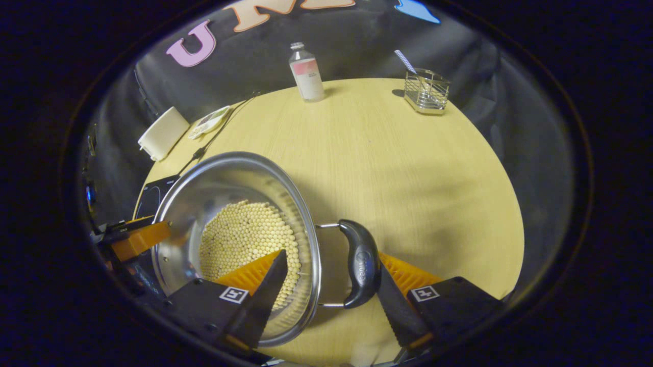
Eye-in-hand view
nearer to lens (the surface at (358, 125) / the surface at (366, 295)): the surface at (366, 295)
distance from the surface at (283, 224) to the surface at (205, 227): 14.8 cm
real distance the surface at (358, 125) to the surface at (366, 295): 29.2 cm
